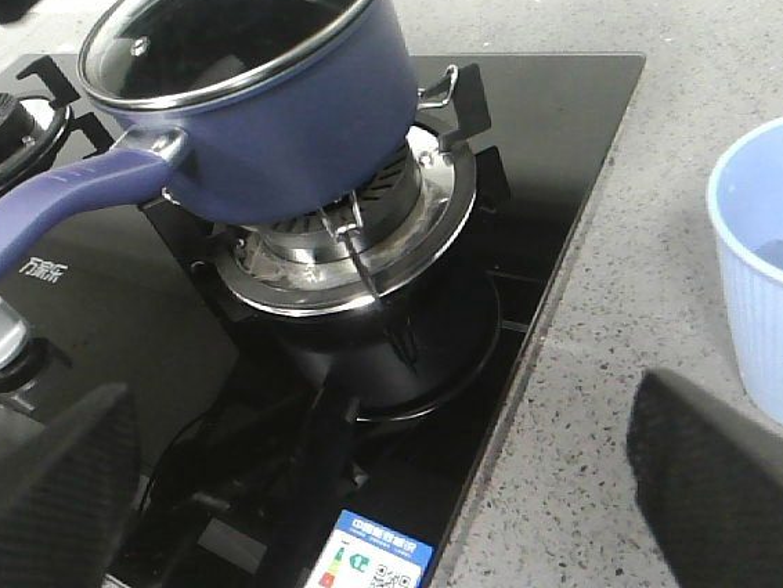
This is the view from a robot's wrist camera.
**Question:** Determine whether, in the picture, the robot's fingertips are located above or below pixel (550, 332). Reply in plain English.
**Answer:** In the picture, the robot's fingertips are below pixel (550, 332).

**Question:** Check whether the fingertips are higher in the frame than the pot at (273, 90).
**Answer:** No.

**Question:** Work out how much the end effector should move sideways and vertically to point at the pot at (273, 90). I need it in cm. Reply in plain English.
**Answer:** That's 4.8 cm left and 2.9 cm up.

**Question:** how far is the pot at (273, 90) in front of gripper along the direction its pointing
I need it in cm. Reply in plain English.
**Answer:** Roughly 20.0 cm.

